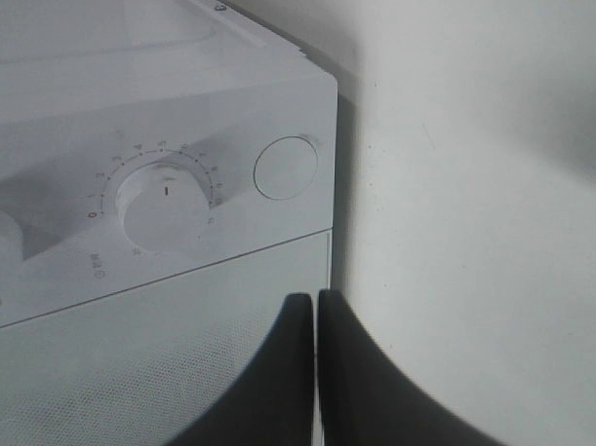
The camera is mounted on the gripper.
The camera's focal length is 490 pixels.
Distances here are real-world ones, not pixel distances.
[request] How far is the point at (505, 418) located from the point at (360, 261)? Tell me briefly.
[reply] Somewhere around 111 mm.
[request] how far away is the point at (237, 64) from the camera in this shot
Tell me briefly.
[reply] Approximately 238 mm.
[request] Need depth of the point at (329, 56) from the camera. Answer in a sentence.
[reply] I'd estimate 270 mm.
